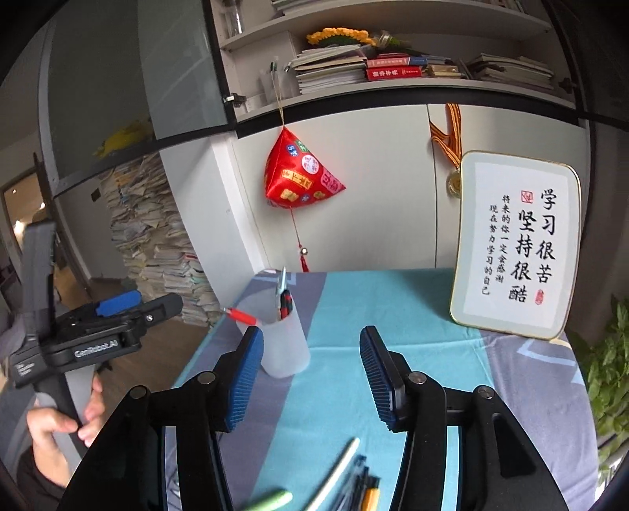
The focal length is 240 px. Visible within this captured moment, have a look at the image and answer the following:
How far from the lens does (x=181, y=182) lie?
633 mm

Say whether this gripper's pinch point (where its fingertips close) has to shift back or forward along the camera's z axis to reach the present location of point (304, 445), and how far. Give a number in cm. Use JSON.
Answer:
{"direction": "forward", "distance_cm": 7.5}

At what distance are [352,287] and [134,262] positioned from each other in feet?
4.527

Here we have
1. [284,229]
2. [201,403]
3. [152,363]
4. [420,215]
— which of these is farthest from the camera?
[152,363]

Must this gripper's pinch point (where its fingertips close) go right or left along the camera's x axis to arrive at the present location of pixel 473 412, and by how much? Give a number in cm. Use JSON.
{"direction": "right", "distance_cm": 5.2}

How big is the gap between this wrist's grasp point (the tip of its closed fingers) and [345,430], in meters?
0.160

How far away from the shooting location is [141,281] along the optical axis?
1256mm

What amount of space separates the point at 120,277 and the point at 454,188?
9.518 feet

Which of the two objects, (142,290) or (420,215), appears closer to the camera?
(420,215)

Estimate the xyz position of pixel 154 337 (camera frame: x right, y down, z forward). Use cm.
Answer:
(-96.2, 42.1, 120.8)

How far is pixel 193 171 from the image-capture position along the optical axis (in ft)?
1.971

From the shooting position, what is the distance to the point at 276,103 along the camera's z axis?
0.511 metres

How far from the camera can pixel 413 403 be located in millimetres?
67

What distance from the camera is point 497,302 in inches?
9.90

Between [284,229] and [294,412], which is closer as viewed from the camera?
[294,412]

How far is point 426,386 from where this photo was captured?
0.069 metres

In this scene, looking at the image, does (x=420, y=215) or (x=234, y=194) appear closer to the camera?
(x=420, y=215)

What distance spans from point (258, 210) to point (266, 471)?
64.5 centimetres

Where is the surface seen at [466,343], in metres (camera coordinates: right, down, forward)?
(0.199, 0.096, 0.257)

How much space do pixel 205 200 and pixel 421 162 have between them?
593 mm

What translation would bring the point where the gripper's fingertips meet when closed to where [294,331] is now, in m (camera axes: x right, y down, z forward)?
(-0.021, 0.032, 0.130)

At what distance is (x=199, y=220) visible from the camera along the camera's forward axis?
694 mm

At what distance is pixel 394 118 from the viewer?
44.7cm

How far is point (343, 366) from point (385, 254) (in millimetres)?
429

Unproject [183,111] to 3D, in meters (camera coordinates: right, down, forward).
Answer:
(-0.301, -0.368, 0.417)

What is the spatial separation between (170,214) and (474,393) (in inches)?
40.60

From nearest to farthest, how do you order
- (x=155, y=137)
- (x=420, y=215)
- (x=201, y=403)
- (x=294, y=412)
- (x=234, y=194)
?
(x=201, y=403), (x=294, y=412), (x=155, y=137), (x=420, y=215), (x=234, y=194)
